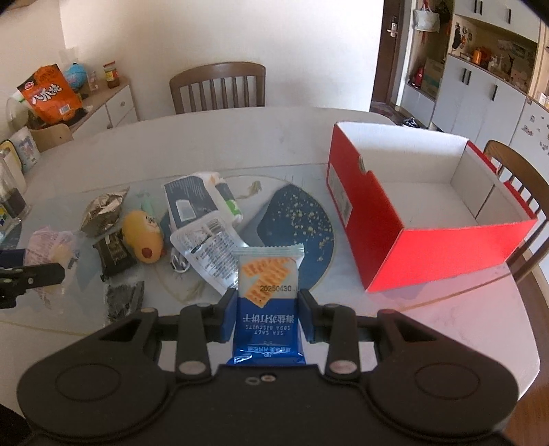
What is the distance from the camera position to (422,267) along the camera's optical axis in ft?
0.800

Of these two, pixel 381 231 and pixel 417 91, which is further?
pixel 417 91

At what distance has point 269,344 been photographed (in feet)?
0.428

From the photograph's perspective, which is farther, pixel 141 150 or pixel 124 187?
pixel 141 150

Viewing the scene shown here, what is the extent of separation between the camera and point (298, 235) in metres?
0.332

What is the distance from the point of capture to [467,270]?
27.4cm

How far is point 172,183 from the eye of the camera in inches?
13.00

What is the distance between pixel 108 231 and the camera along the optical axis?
342 millimetres

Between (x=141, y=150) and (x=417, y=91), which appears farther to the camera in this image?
(x=417, y=91)

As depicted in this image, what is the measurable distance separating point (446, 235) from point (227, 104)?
1.197m

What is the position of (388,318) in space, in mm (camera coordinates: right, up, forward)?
(43, -29, 81)

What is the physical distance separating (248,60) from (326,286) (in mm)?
1163

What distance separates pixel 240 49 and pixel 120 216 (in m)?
1.038

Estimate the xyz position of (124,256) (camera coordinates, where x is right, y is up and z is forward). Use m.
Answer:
(-0.179, -0.024, 0.283)

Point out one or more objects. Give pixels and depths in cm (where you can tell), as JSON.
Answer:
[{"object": "blue-and-white soda biscuit packet", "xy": [267, 298], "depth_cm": 14.2}, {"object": "wooden chair", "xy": [229, 70], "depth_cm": 98.4}, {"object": "blue speckled mat", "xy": [295, 233], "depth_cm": 33.3}, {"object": "orange snack bag", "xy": [51, 94]}, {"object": "yellow plush toy", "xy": [142, 237], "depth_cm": 27.7}, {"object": "black packet", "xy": [115, 256], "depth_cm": 27.9}]

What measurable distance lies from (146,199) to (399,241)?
0.370 metres

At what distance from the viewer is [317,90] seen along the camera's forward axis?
115.8cm

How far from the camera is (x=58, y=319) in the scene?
0.240 meters
